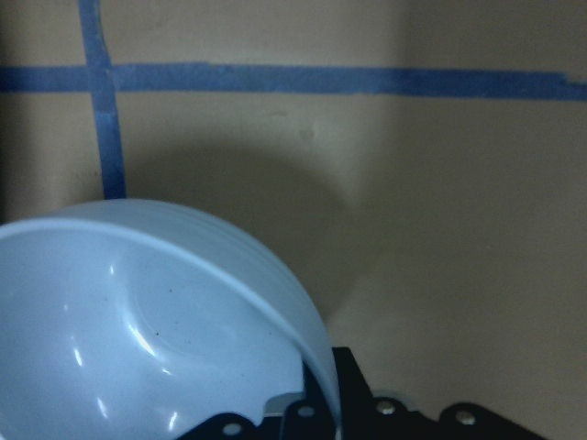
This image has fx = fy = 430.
**Question:** In the actual world, the spot at pixel (143, 369) is how far from the spot at pixel (569, 102)? Round it.
**Answer:** About 0.21 m.

**Question:** In the actual world, the spot at pixel (263, 382) is how far from the spot at pixel (351, 96)? Round it.
**Answer:** About 0.13 m.

**Question:** In the actual world, the spot at pixel (58, 295) is how far from the spot at pixel (515, 306)? Round it.
**Answer:** About 0.20 m.

**Question:** quick q: the spot at pixel (515, 306) under 0.36 m from the cam? Answer yes or no.
**Answer:** yes

**Question:** Tell me the distance from the viewpoint to the spot at pixel (351, 96). Round it.
**Answer:** That's 0.17 m.

**Question:** How far is the spot at pixel (58, 295) from me, looking through this camera? Round it.
**Answer:** 0.17 m or so.

